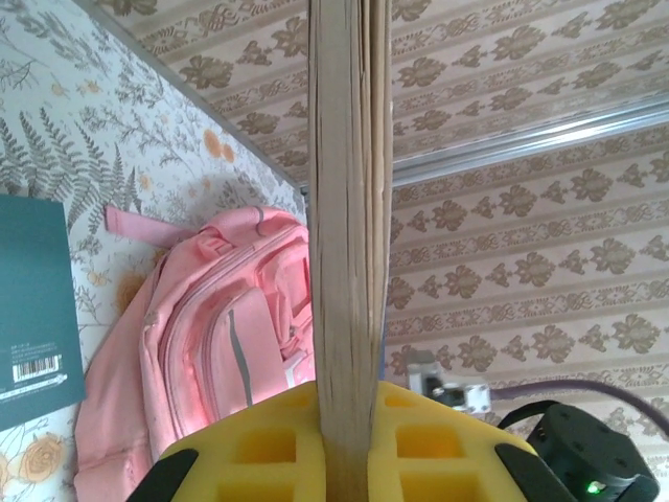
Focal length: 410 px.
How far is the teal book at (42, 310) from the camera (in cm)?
28.3
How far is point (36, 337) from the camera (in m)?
0.27
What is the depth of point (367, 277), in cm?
6.2
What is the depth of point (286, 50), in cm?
52.3
